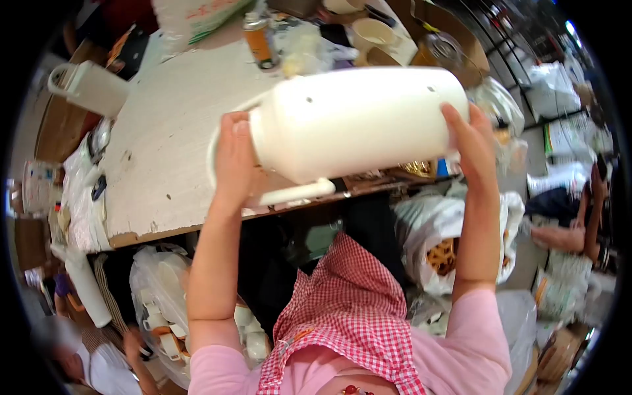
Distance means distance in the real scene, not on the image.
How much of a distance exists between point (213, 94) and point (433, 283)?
0.928 m

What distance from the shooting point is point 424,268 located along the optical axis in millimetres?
566

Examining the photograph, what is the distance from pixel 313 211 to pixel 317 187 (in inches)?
32.08

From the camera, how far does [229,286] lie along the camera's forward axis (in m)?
0.273

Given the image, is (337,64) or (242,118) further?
(337,64)

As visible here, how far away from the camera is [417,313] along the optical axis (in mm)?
554

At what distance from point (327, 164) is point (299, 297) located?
14.80 inches

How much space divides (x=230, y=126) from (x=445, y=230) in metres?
0.615

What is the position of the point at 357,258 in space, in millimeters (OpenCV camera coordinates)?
(111, 144, 525)

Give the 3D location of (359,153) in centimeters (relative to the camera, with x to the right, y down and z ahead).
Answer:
(5.4, -6.4, 24.3)

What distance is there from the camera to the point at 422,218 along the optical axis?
0.737m

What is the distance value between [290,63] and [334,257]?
1.770 ft

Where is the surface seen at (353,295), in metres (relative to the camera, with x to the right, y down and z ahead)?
(0.092, 0.223, 0.463)

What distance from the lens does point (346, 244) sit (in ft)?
1.876

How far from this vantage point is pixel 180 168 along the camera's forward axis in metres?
0.443

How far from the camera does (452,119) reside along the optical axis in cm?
21.5

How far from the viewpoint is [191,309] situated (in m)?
0.251

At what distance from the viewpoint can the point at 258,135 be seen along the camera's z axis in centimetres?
23.2

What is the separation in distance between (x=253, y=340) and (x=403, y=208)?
0.832 metres
